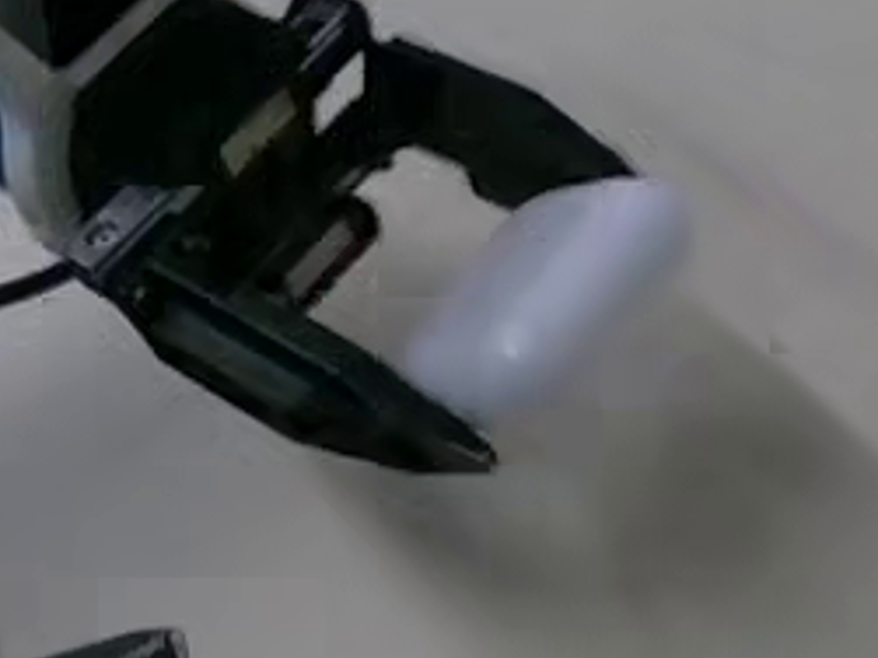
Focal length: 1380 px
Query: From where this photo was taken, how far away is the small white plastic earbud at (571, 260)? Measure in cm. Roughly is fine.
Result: 25 centimetres
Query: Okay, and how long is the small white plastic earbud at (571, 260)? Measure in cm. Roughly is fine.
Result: 6 centimetres
